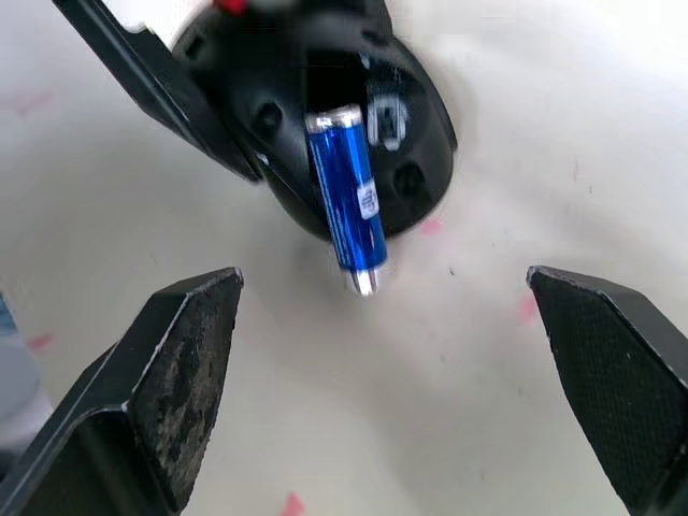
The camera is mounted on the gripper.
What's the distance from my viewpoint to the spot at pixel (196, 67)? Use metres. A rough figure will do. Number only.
0.13

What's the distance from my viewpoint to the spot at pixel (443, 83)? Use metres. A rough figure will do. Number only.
0.15

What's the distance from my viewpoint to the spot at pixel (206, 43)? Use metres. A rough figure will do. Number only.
0.13

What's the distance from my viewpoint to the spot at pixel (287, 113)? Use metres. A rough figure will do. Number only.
0.11

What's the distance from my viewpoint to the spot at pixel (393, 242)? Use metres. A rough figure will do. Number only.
0.13

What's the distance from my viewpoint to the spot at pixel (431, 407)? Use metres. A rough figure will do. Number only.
0.11

